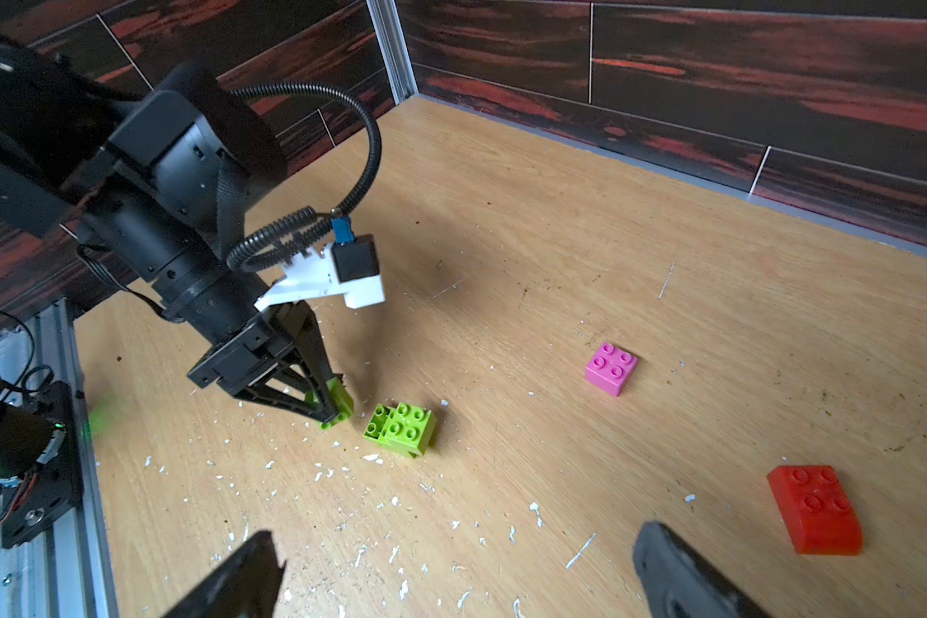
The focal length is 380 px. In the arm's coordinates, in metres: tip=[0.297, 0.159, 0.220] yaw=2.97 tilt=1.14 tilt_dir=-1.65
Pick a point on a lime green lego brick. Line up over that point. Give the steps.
Lime green lego brick: at (412, 423)
Spot straight below the gripper: (511, 615)
Gap right in the picture ~ -0.071 m
Gap up in the picture ~ 0.126 m
Picture right, in the arm's axes = (cos(yaw), sin(yaw)) = (cos(2.97), sin(2.97)) = (-0.985, 0.171)
Picture up, in the arm's axes = (-sin(yaw), cos(yaw)) = (-0.171, -0.985)
Move = gap right * picture right + gap up * picture up = -0.071 * (-0.985, 0.171) + 0.126 * (-0.171, -0.985) = (0.048, -0.136) m
Target = tip + move = (0.297, 0.159) + (0.048, -0.136) = (0.345, 0.023) m
Distance to move = sqrt(0.048**2 + (-0.136)**2) = 0.144 m
Lined up to begin with (within 0.02 m)? 0.144 >= 0.02, so no
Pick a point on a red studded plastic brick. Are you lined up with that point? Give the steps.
Red studded plastic brick: at (811, 497)
Spot straight below the gripper: (511, 615)
Gap right in the picture ~ 0.198 m
Gap up in the picture ~ 0.054 m
Picture right, in the arm's axes = (cos(yaw), sin(yaw)) = (cos(2.97), sin(2.97)) = (-0.985, 0.171)
Picture up, in the arm's axes = (-sin(yaw), cos(yaw)) = (-0.171, -0.985)
Move = gap right * picture right + gap up * picture up = 0.198 * (-0.985, 0.171) + 0.054 * (-0.171, -0.985) = (-0.204, -0.019) m
Target = tip + move = (0.297, 0.159) + (-0.204, -0.019) = (0.093, 0.140) m
Distance to move = sqrt((-0.204)**2 + (-0.019)**2) = 0.205 m
Lined up (within 0.02 m)? 0.205 >= 0.02, so no
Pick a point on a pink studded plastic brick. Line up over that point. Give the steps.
Pink studded plastic brick: at (610, 367)
Spot straight below the gripper: (511, 615)
Gap right in the picture ~ 0.101 m
Gap up in the picture ~ 0.160 m
Picture right, in the arm's axes = (cos(yaw), sin(yaw)) = (cos(2.97), sin(2.97)) = (-0.985, 0.171)
Picture up, in the arm's axes = (-sin(yaw), cos(yaw)) = (-0.171, -0.985)
Move = gap right * picture right + gap up * picture up = 0.101 * (-0.985, 0.171) + 0.160 * (-0.171, -0.985) = (-0.127, -0.140) m
Target = tip + move = (0.297, 0.159) + (-0.127, -0.140) = (0.170, 0.019) m
Distance to move = sqrt((-0.127)**2 + (-0.140)**2) = 0.189 m
Lined up to begin with (within 0.02 m)? 0.189 >= 0.02, so no
